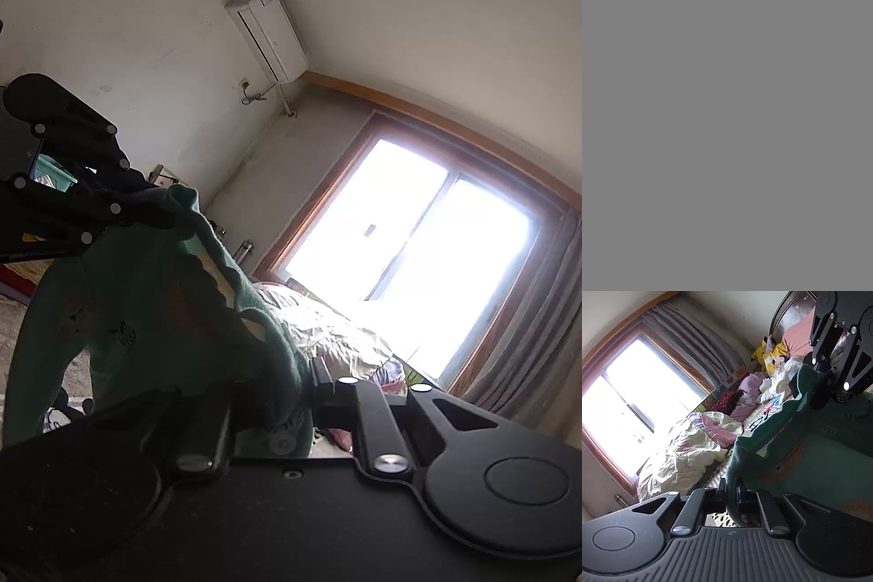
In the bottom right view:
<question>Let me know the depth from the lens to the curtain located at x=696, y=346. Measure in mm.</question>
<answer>The curtain located at x=696, y=346 has a depth from the camera of 1671 mm.</answer>
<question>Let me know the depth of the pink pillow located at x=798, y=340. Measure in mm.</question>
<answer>The pink pillow located at x=798, y=340 has a depth from the camera of 1038 mm.</answer>
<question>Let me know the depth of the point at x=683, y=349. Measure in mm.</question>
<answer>The point at x=683, y=349 has a depth from the camera of 1653 mm.</answer>
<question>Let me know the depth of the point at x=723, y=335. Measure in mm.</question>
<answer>The point at x=723, y=335 has a depth from the camera of 1788 mm.</answer>
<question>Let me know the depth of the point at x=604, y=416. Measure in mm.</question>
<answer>The point at x=604, y=416 has a depth from the camera of 1602 mm.</answer>
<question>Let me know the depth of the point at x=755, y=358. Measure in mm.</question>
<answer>The point at x=755, y=358 has a depth from the camera of 1761 mm.</answer>
